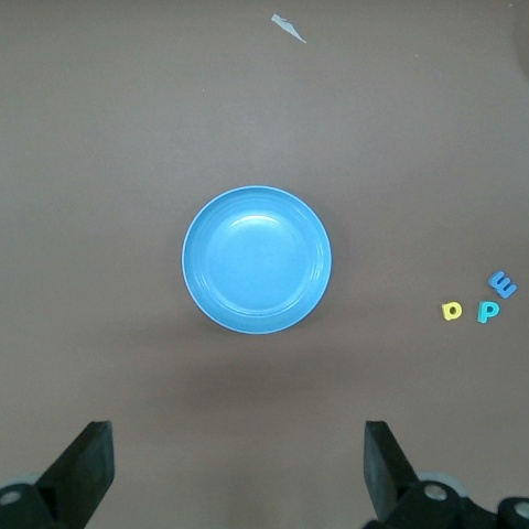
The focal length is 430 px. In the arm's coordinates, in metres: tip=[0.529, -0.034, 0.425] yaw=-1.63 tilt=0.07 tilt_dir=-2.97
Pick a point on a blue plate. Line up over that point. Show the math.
Blue plate: pixel (257, 252)
Spot straight below the gripper: (254, 267)
Gap right in the picture ≈ 0.005 m
Gap up in the picture ≈ 0.020 m
Picture right, in the arm's axes = (cos(yaw), sin(yaw)) = (cos(-1.63), sin(-1.63)) = (-0.059, -0.998)
Picture up, in the arm's axes = (-sin(yaw), cos(yaw)) = (0.998, -0.059)
Move = gap right × picture right + gap up × picture up = 0.005 × (-0.059, -0.998) + 0.020 × (0.998, -0.059) = (0.020, -0.006) m
Target = tip + move = (0.529, -0.034) + (0.020, -0.006) = (0.549, -0.040) m
Length of the move = √(0.020² + (-0.006)²) = 0.021 m
Lined up already (within 0.02 m)? 0.021 ≥ 0.02, so no
